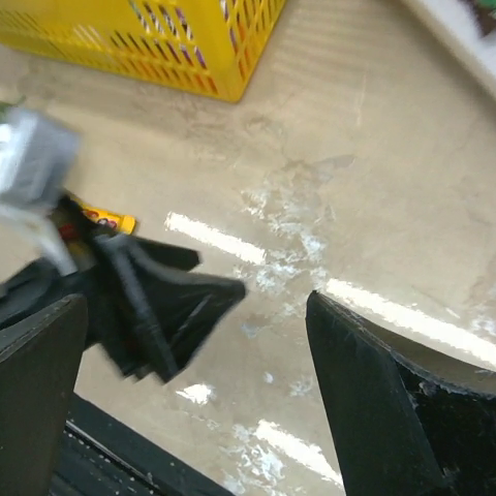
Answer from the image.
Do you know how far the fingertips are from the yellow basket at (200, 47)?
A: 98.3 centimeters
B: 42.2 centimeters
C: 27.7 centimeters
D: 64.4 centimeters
C: 27.7 centimeters
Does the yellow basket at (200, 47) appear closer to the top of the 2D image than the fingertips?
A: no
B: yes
B: yes
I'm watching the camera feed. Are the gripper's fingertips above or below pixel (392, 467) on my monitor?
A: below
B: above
B: above
